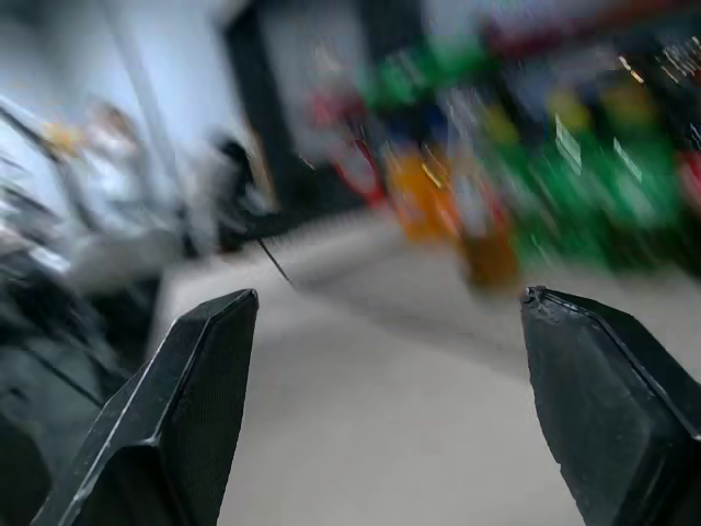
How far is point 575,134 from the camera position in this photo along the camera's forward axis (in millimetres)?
374

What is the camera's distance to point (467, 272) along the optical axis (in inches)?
15.89

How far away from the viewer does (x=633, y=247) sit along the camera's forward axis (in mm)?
356

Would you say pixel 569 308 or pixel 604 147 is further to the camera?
pixel 604 147

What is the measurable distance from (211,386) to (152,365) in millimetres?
10

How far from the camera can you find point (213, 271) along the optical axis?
2.561 feet

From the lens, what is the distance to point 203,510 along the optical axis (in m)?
0.066

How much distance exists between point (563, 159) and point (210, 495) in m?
0.406

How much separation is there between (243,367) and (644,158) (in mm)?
364

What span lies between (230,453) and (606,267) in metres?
0.415

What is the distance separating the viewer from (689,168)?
1.025ft

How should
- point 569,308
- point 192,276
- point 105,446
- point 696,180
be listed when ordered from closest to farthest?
point 105,446 < point 569,308 < point 696,180 < point 192,276

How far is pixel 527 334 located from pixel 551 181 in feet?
1.154

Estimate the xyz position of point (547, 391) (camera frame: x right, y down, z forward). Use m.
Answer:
(0.041, 0.026, 0.087)

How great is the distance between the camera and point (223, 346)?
7.9cm

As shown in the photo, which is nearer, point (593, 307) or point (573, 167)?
point (593, 307)

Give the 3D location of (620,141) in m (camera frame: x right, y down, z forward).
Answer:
(0.222, -0.096, 0.345)

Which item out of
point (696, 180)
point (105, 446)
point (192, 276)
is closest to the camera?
point (105, 446)

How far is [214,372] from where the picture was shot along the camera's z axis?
7.3 centimetres

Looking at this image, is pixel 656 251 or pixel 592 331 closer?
pixel 592 331

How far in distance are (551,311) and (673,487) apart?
3.5 cm

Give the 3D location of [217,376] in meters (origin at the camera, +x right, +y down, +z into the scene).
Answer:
(-0.022, 0.020, 0.075)

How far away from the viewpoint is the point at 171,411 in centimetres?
6.0
